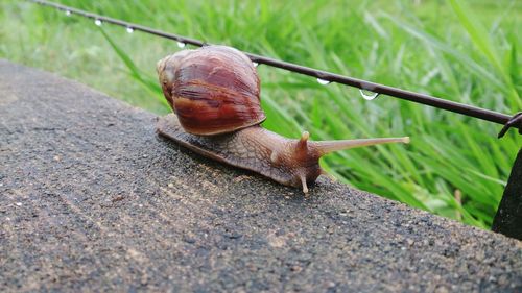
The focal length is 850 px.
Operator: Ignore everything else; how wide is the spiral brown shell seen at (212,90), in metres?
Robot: I'd say 0.041 meters.
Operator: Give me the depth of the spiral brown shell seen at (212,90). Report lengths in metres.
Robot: The depth is 0.373 meters.
